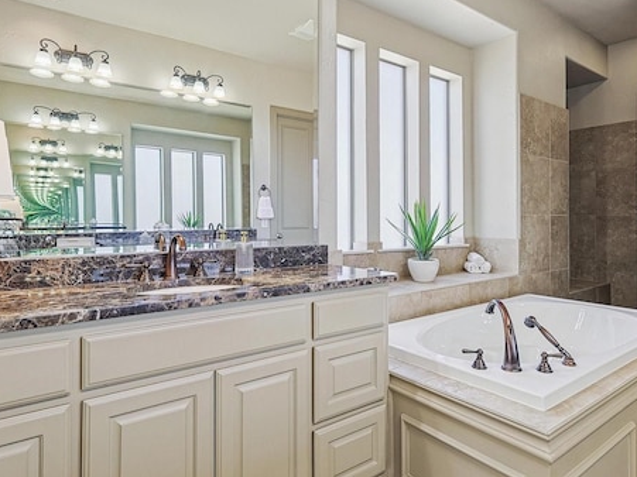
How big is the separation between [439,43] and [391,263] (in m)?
1.77

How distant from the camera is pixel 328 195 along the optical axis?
2266 millimetres

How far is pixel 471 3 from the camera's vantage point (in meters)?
2.86

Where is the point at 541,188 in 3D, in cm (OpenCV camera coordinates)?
(181, -41, 345)

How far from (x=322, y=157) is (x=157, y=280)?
983mm

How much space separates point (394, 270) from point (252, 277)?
156 centimetres

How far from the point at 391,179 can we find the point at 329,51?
1.28 metres

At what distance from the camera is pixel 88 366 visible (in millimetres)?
1200

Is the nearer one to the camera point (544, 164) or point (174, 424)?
point (174, 424)

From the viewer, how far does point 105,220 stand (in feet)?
5.75

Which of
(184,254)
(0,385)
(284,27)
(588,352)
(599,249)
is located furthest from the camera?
(599,249)

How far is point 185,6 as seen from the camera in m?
1.88

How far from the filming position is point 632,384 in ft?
5.33

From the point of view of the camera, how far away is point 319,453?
162cm

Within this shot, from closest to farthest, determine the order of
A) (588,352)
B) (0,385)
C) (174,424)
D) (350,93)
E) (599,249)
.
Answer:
(0,385) < (174,424) < (588,352) < (350,93) < (599,249)

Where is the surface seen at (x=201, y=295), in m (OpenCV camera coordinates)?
(-0.34, 0.16, 1.34)

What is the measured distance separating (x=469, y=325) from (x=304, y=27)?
1863 mm

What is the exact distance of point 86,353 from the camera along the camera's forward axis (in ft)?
3.93

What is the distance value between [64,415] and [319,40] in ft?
6.12

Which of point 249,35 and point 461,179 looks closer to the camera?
point 249,35

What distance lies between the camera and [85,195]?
1719 mm

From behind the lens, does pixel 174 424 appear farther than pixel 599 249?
No

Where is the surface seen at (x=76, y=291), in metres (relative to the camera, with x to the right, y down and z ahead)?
(-0.75, 0.16, 1.47)
